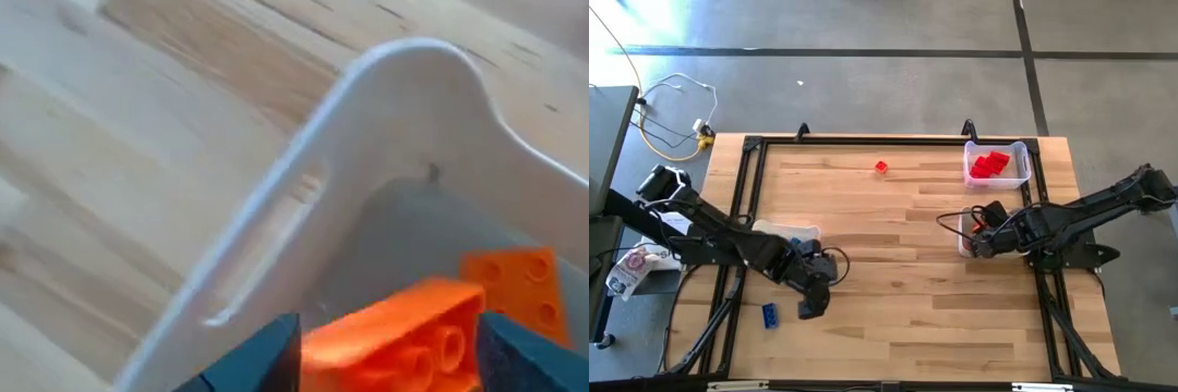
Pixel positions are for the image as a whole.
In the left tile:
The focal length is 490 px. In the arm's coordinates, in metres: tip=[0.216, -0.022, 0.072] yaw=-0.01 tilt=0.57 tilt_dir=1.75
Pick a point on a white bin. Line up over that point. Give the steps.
White bin: pixel (352, 142)
Where the gripper would land: (402, 339)
Gap right in the picture ≈ -0.014 m
Gap up in the picture ≈ 0.059 m
Picture right, in the arm's axes = (cos(yaw), sin(yaw)) = (cos(-0.01), sin(-0.01)) = (1.000, -0.010)
Picture up, in the arm's axes = (-sin(yaw), cos(yaw)) = (0.010, 1.000)
Move = gap right · picture right + gap up · picture up = -0.014 · (1.000, -0.010) + 0.059 · (0.010, 1.000) = (-0.013, 0.059) m
New position = tip + move = (0.216, -0.022) + (-0.013, 0.059) = (0.203, 0.037) m
Length of the move = √((-0.013)² + 0.059²) = 0.060 m
Lined up to begin with (within 0.02 m)? 0.060 ≥ 0.02, so no
